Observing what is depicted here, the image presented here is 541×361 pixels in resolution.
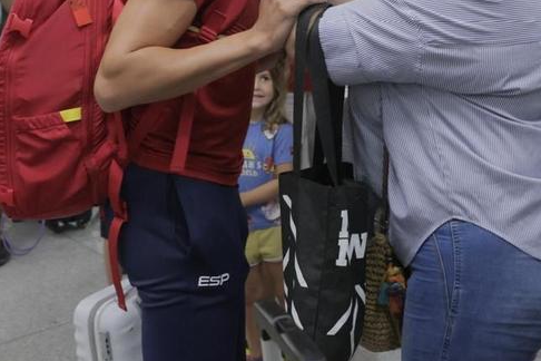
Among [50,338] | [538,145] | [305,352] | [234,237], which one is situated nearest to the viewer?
[305,352]

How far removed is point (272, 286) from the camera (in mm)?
2998

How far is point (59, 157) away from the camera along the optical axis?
1.51 meters

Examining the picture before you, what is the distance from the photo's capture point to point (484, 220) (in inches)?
51.5

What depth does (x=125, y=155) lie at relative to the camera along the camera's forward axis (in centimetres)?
150

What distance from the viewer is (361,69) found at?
1232 mm

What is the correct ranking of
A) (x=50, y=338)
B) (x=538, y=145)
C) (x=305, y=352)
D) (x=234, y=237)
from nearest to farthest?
(x=305, y=352)
(x=538, y=145)
(x=234, y=237)
(x=50, y=338)

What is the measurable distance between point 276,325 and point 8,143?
2.02 feet

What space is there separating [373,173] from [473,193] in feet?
0.61

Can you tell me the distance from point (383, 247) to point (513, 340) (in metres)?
0.25

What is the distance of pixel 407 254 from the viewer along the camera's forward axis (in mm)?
1392

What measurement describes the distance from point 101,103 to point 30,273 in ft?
10.6

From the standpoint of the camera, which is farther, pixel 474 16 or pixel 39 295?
pixel 39 295

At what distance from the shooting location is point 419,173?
1.33m

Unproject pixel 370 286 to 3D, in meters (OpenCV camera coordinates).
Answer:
(0.17, 0.18, 1.47)

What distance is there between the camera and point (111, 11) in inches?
58.9

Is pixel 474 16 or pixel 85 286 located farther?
pixel 85 286

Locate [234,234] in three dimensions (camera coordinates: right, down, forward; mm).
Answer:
(-63, 95, 1583)

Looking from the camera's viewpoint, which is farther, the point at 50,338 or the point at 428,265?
the point at 50,338

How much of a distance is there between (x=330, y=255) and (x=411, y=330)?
0.23 m

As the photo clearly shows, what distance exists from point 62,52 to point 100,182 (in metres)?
0.23

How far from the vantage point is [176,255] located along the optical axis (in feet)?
4.97

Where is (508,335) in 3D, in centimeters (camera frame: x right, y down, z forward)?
(37, 24, 134)
